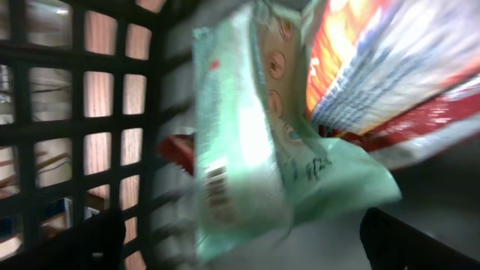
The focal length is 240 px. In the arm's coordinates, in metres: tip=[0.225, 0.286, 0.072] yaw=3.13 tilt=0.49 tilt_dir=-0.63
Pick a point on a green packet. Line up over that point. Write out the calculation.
Green packet: at (282, 177)
Going straight down, the gripper lands at: (239, 221)
Error right in the picture ≈ 0.017 m
Error up in the picture ≈ 0.022 m
Picture right, in the arm's axes = (cos(yaw), sin(yaw)) = (cos(3.13), sin(3.13)) = (-1.000, 0.012)
Picture up, in the arm's axes = (-sin(yaw), cos(yaw)) = (-0.012, -1.000)
Move = error right * picture right + error up * picture up = 0.017 * (-1.000, 0.012) + 0.022 * (-0.012, -1.000) = (-0.017, -0.022) m
Target = tip + move = (0.225, 0.286) + (-0.017, -0.022) = (0.208, 0.264) m
Length of the move = sqrt((-0.017)^2 + (-0.022)^2) = 0.028 m
Lined up to begin with (within 0.02 m)? 0.028 >= 0.02, so no
